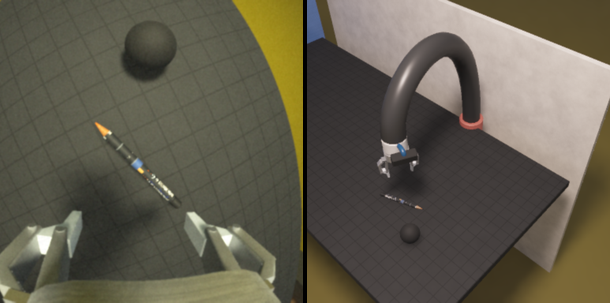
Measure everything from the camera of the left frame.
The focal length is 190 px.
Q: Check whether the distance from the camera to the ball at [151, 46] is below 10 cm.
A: No
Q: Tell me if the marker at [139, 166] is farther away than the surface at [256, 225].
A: No
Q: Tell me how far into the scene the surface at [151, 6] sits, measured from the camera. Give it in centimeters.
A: 20 cm
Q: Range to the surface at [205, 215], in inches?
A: 10 in
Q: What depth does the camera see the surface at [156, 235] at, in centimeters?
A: 24 cm
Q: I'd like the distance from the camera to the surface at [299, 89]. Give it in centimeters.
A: 105 cm
